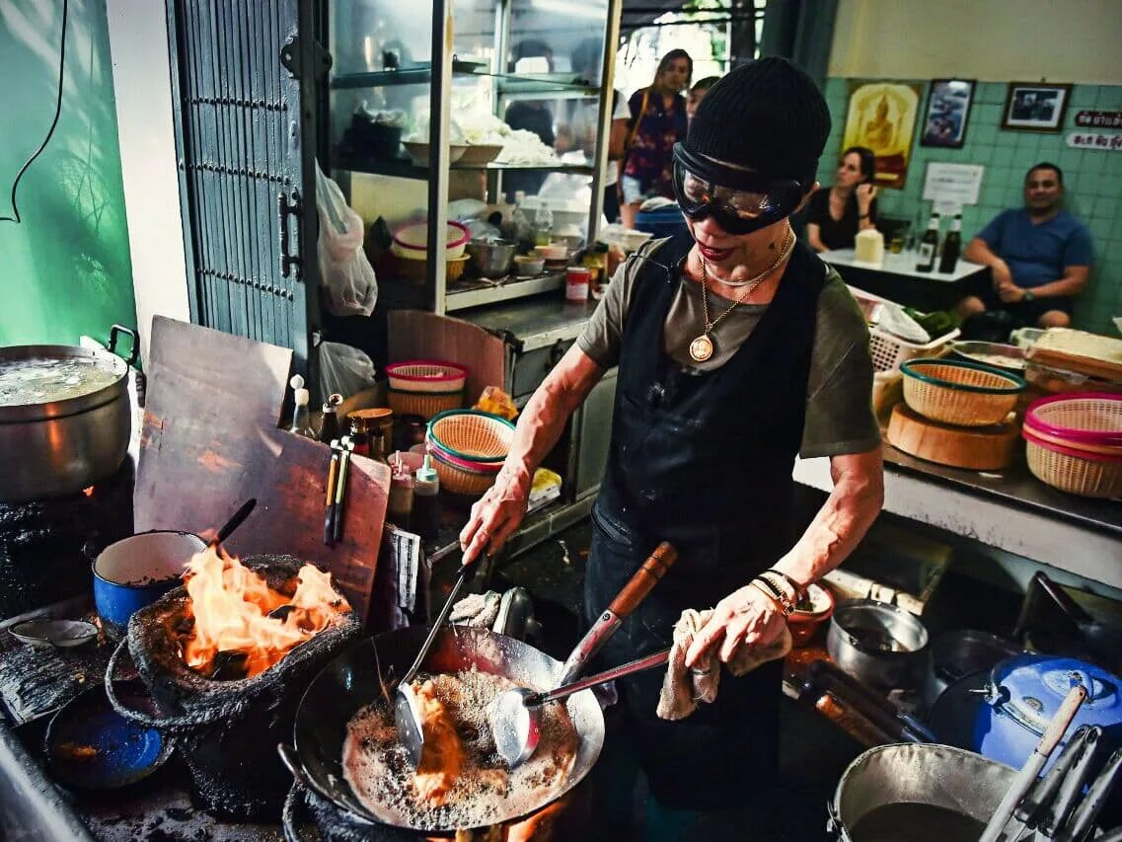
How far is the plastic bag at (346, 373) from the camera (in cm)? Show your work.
Edge pixels: (345, 344), (345, 398)
Real span ≈ 24.8 cm
Span in the image = 398 - 344 = 54 px
Focal length ≈ 770 px
Depth = focal length × real span / span in the image = 770 × 24.8 / 54 = 353.6 cm
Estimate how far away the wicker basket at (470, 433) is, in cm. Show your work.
Edge pixels: (429, 424), (509, 446)
Real span ≈ 35.3 cm
Span in the image = √((509 - 429)² + (446 - 424)²) = 83 px
Depth = focal length × real span / span in the image = 770 × 35.3 / 83 = 327.5 cm
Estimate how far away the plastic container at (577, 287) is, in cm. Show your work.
Edge pixels: (577, 267), (577, 303)
Real span ≈ 21.1 cm
Span in the image = 303 - 267 = 36 px
Depth = focal length × real span / span in the image = 770 × 21.1 / 36 = 451.3 cm
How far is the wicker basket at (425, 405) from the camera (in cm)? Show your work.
Edge pixels: (387, 402), (463, 404)
Real span ≈ 34.5 cm
Span in the image = √((463 - 387)² + (404 - 402)²) = 76 px
Depth = focal length × real span / span in the image = 770 × 34.5 / 76 = 349.5 cm
